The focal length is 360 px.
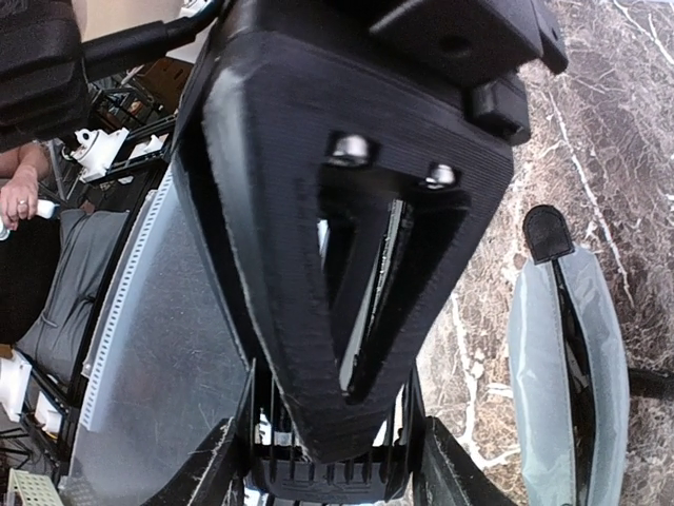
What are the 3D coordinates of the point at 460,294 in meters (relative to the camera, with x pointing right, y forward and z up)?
(0.127, 0.325, -0.039)

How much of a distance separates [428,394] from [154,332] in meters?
0.395

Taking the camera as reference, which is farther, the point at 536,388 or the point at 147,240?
the point at 147,240

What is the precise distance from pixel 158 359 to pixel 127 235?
0.301m

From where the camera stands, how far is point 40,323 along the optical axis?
693 mm

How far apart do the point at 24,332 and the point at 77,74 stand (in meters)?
0.988

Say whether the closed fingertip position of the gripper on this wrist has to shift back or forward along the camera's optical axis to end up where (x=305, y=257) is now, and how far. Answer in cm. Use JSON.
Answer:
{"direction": "back", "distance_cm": 3.4}

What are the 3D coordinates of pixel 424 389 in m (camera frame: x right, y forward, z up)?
(0.088, 0.303, -0.122)

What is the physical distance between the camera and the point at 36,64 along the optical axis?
0.039 m

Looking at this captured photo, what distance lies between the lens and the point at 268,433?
0.089 m

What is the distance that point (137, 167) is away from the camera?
729 millimetres

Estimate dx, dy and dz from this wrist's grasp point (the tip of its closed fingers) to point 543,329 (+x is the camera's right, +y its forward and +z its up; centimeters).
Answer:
(14.3, 11.3, 0.2)

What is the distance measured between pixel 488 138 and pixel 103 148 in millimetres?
987

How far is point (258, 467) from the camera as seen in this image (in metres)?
0.083

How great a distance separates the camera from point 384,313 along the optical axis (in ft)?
0.257

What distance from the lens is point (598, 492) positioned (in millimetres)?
137

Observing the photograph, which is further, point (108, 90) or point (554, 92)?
point (108, 90)

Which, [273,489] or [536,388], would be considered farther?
[536,388]

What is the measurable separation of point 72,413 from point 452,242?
70.0 centimetres

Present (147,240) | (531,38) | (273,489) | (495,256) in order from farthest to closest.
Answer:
(147,240), (495,256), (273,489), (531,38)

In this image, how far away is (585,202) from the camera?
298mm

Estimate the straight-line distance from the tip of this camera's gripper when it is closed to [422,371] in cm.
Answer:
24.0

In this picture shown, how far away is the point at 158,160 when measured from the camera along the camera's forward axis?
69.5cm

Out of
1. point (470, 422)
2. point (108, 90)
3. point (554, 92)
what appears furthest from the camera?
point (108, 90)

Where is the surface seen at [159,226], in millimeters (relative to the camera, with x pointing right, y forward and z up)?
(-297, 593, 49)

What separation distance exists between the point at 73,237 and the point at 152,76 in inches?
66.65

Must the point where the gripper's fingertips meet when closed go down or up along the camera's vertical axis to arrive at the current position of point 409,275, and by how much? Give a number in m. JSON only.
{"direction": "up", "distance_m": 0.047}
